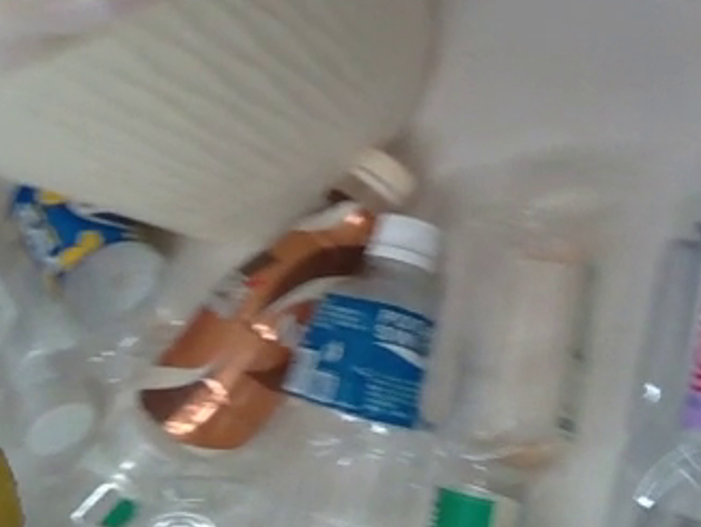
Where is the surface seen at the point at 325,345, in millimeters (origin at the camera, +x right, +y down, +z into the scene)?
(-10, 34, 360)

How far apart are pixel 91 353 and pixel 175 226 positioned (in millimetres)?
90

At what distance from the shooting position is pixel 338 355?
355mm

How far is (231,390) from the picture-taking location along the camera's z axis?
39.0cm

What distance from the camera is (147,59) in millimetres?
298

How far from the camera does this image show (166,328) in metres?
0.440

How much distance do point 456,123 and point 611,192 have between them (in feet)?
0.298

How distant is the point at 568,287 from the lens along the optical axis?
1.213ft

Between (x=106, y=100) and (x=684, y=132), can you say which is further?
(x=684, y=132)

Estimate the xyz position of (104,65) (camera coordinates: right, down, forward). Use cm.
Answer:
(-8.4, -6.8, 29.1)

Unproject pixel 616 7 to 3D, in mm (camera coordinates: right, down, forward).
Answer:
(131, -126, 399)

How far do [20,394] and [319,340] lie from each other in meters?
0.199

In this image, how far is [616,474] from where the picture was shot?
34.7 centimetres

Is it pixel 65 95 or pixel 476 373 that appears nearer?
pixel 65 95

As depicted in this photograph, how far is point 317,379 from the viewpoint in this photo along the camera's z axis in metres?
0.357

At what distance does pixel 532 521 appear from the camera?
14.07 inches

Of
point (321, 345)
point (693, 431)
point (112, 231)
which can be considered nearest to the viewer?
point (693, 431)

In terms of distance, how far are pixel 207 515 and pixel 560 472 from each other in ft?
0.551

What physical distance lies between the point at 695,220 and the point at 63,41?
0.854 feet

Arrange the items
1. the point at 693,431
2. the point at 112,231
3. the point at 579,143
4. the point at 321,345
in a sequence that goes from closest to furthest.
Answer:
1. the point at 693,431
2. the point at 321,345
3. the point at 579,143
4. the point at 112,231

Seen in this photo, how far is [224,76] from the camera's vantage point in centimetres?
32.9

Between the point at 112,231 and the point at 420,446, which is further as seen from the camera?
the point at 112,231

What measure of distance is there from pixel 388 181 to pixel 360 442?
12.3 cm
